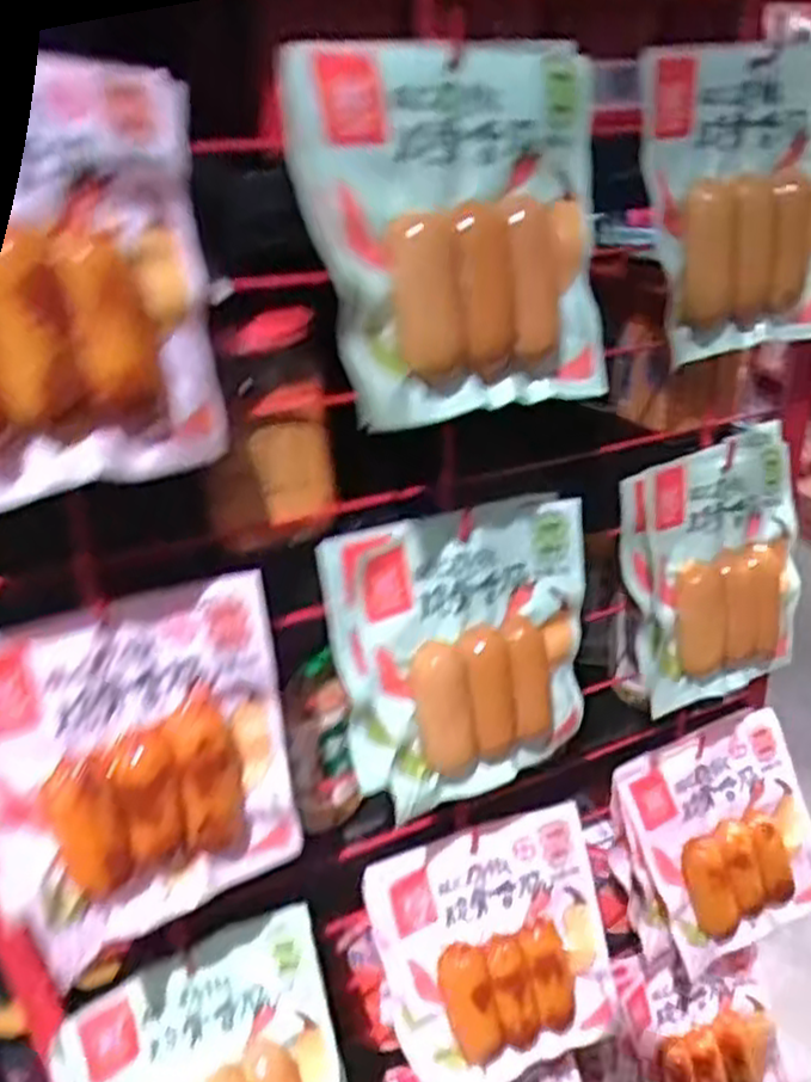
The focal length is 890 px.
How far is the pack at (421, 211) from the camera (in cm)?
35.8
